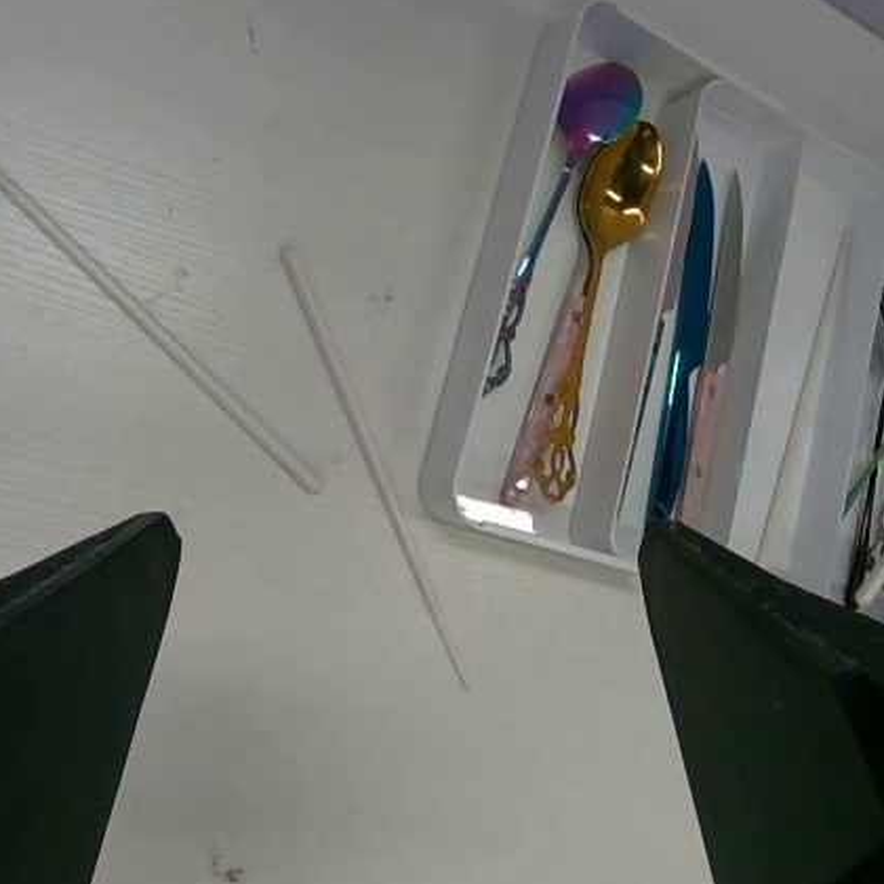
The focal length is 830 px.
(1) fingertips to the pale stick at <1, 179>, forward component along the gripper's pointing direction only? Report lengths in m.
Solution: approx. 0.207 m
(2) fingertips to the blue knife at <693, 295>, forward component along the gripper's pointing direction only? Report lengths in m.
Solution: approx. 0.274 m
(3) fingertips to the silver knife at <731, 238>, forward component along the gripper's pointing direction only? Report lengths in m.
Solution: approx. 0.311 m
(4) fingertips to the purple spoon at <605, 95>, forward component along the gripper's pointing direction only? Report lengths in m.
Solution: approx. 0.321 m
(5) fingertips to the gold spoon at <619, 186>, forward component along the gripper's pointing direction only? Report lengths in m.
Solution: approx. 0.284 m
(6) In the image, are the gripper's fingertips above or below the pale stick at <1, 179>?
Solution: below
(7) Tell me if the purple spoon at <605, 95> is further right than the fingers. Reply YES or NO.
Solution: YES
